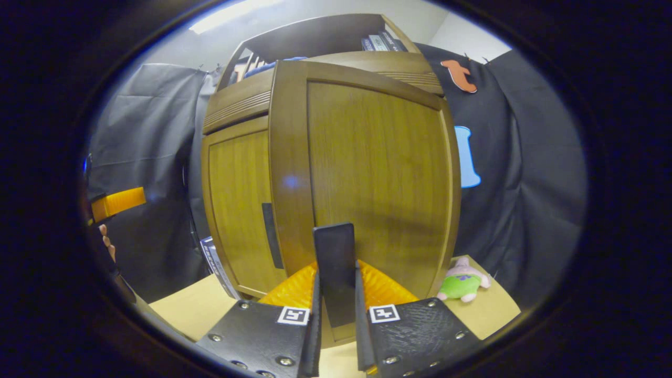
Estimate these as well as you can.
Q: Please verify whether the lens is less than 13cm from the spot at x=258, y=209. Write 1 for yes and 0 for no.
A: 0
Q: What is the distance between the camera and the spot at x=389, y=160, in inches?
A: 8in
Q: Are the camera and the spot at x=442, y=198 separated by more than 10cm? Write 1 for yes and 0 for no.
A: 1
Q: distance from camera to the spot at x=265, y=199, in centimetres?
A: 30cm
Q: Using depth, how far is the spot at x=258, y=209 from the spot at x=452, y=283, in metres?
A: 0.57m
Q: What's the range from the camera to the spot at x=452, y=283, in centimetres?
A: 35cm
